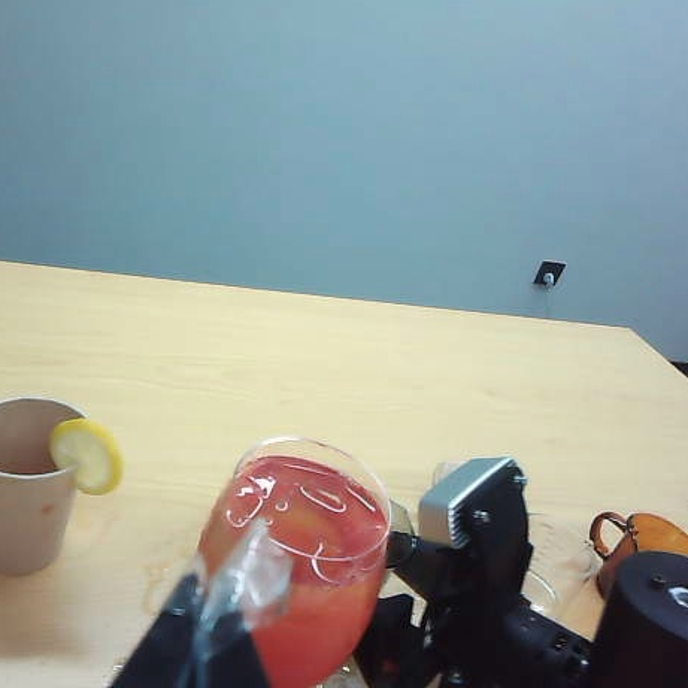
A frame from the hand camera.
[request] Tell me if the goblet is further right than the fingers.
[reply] yes
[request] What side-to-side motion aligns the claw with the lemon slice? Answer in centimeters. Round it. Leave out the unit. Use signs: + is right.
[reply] -10
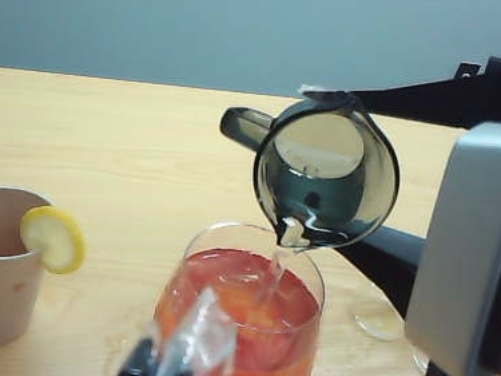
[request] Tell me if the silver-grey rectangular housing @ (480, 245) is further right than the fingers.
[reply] yes
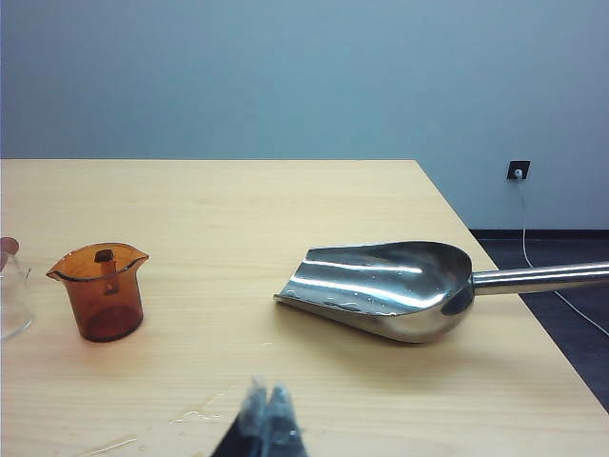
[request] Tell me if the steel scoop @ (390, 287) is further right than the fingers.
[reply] yes
